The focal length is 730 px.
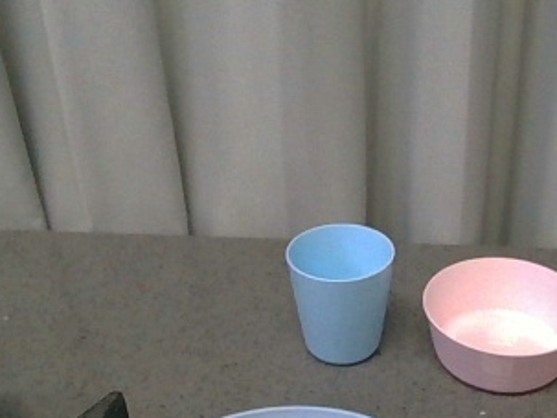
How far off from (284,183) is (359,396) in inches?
9.45

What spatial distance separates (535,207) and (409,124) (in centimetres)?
15.0

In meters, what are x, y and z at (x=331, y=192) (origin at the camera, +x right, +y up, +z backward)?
(0.050, 0.015, -0.674)

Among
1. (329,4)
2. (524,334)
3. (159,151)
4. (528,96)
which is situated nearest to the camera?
(524,334)

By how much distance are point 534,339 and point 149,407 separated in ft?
0.936

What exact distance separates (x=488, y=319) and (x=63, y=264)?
38.5cm

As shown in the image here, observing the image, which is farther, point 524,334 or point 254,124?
point 254,124

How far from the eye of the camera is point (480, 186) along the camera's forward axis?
0.665 metres

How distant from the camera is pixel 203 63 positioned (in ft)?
2.114

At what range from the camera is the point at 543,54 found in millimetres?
615

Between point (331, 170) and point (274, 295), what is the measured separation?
12.7 centimetres

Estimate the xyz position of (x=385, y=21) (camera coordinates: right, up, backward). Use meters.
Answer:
(0.091, 0.158, -0.619)

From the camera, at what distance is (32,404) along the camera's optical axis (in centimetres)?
52.5

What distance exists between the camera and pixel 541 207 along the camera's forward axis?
2.200 feet

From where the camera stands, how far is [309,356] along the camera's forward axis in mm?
546

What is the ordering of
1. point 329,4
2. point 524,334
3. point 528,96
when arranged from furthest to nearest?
point 528,96
point 329,4
point 524,334

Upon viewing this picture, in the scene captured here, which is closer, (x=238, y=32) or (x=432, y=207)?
(x=238, y=32)

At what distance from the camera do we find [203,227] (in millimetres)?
732

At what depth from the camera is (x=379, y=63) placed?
63.6 cm

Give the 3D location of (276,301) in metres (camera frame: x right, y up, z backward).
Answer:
(-0.001, -0.077, -0.615)

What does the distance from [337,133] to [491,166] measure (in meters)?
0.150

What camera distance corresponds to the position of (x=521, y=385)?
1.576ft
